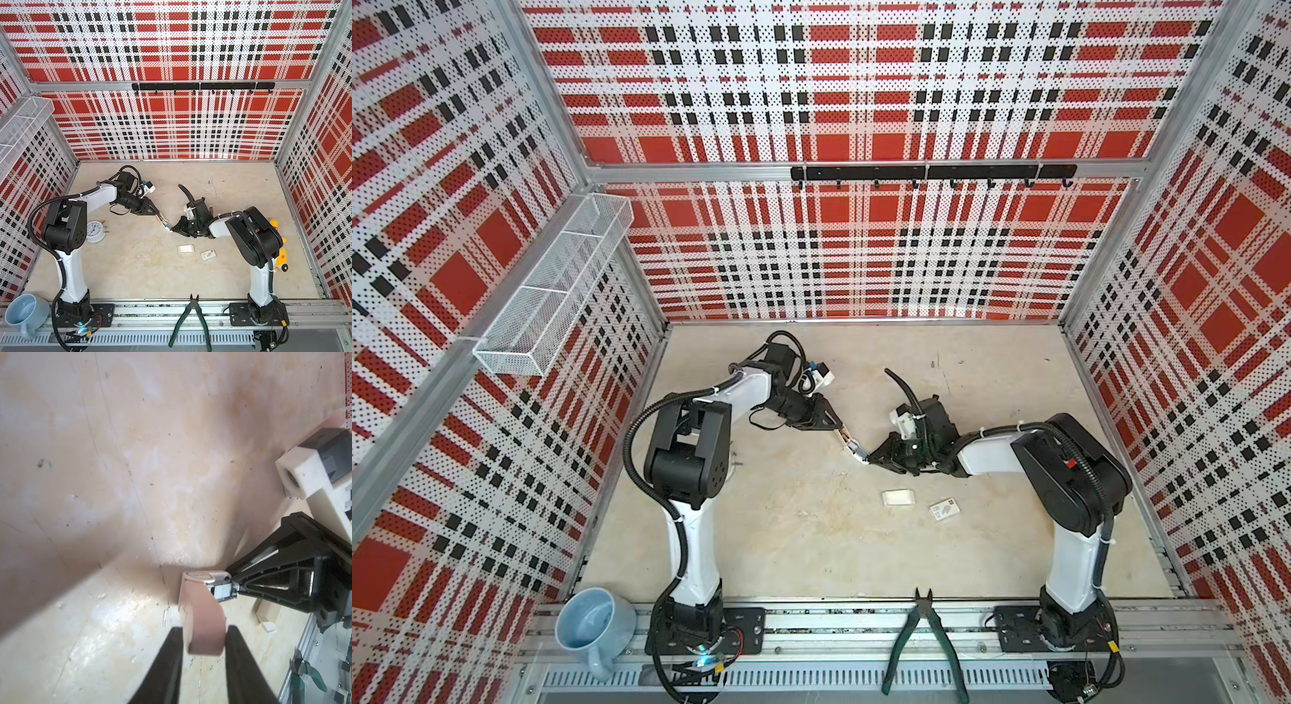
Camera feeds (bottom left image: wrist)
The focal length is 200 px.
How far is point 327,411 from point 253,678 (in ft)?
1.557

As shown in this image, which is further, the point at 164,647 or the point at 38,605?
the point at 38,605

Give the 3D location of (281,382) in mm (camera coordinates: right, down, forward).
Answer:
(135, -173, 233)

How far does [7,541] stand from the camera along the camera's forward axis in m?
0.100

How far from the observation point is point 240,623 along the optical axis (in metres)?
0.223

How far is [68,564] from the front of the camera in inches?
4.52

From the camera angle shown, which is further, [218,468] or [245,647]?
[218,468]

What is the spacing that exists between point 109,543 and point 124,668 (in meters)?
0.080

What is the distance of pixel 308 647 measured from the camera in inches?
15.48

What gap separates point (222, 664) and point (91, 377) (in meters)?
0.249

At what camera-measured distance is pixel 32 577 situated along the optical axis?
0.349 ft

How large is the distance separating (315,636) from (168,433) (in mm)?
514

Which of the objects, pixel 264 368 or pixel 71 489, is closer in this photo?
pixel 71 489

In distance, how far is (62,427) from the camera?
0.352ft

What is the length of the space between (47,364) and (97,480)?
0.052m

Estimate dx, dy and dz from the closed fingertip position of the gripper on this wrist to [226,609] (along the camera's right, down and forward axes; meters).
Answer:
(0.041, 0.030, 0.110)

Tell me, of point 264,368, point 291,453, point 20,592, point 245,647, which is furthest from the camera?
point 264,368

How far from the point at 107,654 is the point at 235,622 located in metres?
0.141

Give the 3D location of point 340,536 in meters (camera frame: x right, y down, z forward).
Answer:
(0.142, 0.007, 0.153)

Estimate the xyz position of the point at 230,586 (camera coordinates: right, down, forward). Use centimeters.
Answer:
(5.0, 4.9, 17.4)

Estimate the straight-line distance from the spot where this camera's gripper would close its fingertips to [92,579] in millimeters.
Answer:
70

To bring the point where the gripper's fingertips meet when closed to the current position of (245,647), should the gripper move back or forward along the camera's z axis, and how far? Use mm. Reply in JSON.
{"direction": "back", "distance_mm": 17}

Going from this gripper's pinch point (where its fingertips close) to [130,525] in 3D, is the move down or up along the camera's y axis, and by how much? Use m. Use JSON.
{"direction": "up", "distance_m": 0.051}

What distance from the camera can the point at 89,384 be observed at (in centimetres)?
11.2

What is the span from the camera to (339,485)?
5.21 inches

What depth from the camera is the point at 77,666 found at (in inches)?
4.81

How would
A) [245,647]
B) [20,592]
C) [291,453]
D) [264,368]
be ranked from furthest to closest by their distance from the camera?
[264,368]
[291,453]
[20,592]
[245,647]
